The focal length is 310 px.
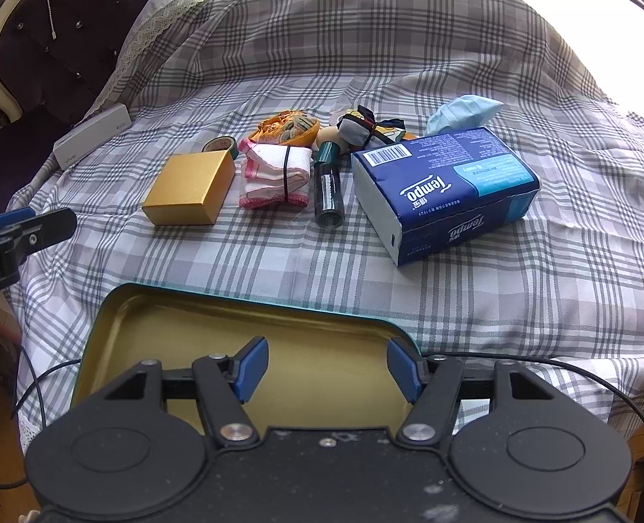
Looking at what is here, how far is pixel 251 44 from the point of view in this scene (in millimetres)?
489

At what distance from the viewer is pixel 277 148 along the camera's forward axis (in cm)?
30.2

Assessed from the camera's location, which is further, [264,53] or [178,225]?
[264,53]

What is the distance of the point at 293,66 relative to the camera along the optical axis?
51.7cm

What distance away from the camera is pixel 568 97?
1.356 feet

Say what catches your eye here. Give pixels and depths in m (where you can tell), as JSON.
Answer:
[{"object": "grey plaid bedspread", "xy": [530, 306], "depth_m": 0.233}, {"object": "square gold cardboard box", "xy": [189, 189], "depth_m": 0.309}, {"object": "black elastic band", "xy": [285, 175]}]

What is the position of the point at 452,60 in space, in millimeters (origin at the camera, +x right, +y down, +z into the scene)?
(230, -360, 433)

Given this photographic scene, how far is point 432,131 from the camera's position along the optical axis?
31.9 centimetres

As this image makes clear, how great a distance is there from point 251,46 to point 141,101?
0.273 metres

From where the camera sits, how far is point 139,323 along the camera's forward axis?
278 mm

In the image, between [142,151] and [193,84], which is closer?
[142,151]

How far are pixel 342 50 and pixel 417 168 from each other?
388 mm

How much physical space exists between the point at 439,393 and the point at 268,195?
0.258 m

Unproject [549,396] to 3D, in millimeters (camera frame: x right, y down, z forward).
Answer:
(59, 35, 60)

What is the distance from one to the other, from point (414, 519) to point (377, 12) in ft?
2.033

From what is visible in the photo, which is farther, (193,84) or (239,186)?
(193,84)

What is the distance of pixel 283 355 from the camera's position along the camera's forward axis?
0.251 meters

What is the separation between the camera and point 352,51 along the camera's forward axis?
47.7 cm
